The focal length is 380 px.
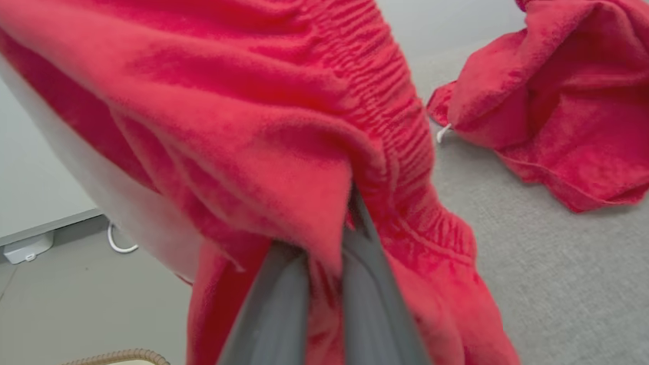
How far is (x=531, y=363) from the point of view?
0.20 m

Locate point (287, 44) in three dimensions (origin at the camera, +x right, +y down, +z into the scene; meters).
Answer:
(-0.009, -0.035, 0.093)

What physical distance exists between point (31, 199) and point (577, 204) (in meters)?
0.93

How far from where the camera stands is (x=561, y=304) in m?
0.21

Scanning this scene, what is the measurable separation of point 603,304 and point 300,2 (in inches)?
8.77

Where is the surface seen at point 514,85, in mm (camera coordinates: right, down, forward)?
(115, -59, 223)

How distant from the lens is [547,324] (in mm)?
204

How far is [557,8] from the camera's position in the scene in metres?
0.21

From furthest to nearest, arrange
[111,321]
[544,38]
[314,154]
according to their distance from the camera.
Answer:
[111,321] → [544,38] → [314,154]

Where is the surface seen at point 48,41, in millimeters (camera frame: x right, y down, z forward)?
(-60, -30, 79)

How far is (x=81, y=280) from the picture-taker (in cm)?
77.7

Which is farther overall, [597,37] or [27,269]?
[27,269]

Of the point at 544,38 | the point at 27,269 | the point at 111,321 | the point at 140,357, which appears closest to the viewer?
the point at 544,38

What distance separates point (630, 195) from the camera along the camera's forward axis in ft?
0.76

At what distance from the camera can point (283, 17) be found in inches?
3.71

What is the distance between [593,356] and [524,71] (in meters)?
0.16

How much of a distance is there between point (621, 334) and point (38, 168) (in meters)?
0.90

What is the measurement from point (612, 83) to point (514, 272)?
132 millimetres

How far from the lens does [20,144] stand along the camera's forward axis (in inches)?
27.12

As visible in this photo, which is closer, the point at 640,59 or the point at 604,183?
the point at 640,59

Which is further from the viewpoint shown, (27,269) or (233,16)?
(27,269)

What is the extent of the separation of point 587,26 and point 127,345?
0.76m

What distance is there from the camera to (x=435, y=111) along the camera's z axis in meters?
0.35
